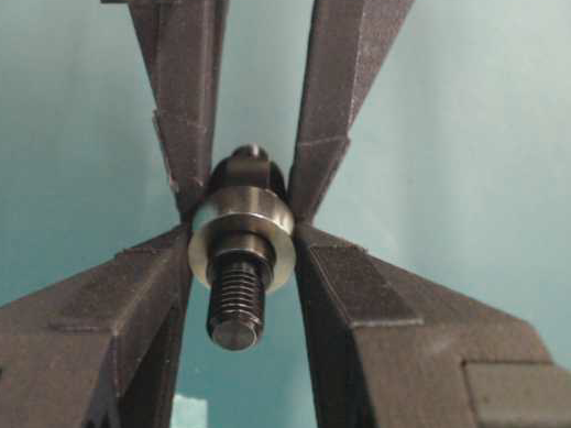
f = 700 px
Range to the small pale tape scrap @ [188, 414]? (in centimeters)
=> Around 23 centimeters.
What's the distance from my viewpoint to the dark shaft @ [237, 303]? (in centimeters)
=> Roughly 15 centimeters.
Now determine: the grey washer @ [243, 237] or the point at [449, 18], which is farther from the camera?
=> The point at [449, 18] is more distant.
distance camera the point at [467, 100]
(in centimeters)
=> Around 32 centimeters.
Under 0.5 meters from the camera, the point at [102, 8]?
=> yep
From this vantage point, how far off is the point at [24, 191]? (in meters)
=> Estimated at 0.27 meters.
